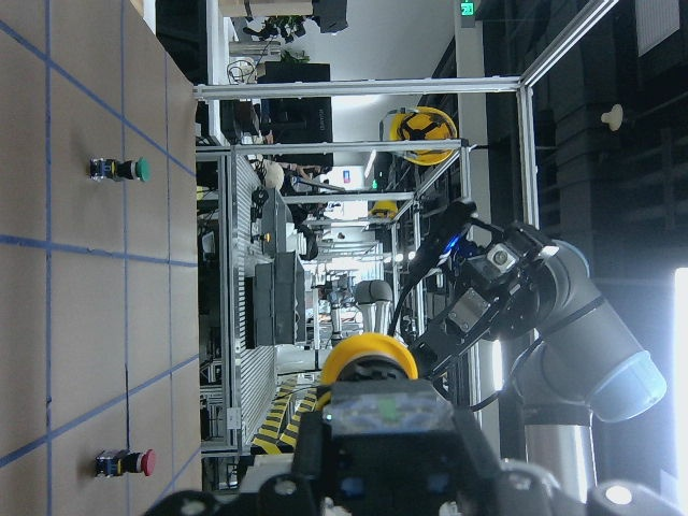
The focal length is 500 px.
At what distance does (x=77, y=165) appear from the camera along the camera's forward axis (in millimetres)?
710

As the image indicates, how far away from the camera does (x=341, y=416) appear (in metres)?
0.145

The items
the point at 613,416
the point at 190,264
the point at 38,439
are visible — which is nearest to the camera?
the point at 613,416

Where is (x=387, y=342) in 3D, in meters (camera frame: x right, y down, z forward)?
(0.015, 0.036, 0.212)

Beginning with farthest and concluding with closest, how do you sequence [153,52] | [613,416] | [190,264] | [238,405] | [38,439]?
[238,405] > [190,264] > [153,52] > [38,439] > [613,416]

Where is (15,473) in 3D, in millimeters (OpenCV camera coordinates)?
(-365, 234, 540)

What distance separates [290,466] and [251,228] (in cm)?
209.0

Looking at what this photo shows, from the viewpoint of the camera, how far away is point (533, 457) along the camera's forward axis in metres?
0.598

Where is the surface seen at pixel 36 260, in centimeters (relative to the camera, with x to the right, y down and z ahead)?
(-37.9, 0.4, 60.0)

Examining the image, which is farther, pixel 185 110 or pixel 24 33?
pixel 185 110

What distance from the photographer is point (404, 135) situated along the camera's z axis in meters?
2.176

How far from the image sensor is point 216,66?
2128 millimetres

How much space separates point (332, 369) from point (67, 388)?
1.957ft

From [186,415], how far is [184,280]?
0.311 metres

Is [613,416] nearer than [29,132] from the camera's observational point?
Yes

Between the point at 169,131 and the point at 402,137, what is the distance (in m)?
1.251

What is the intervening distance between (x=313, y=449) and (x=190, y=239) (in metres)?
1.181

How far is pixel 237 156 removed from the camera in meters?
1.961

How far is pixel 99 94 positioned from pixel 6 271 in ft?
1.184

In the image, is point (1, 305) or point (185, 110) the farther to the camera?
point (185, 110)

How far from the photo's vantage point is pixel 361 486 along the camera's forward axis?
5.35 inches

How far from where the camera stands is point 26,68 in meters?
0.600

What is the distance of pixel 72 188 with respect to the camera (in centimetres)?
69.3
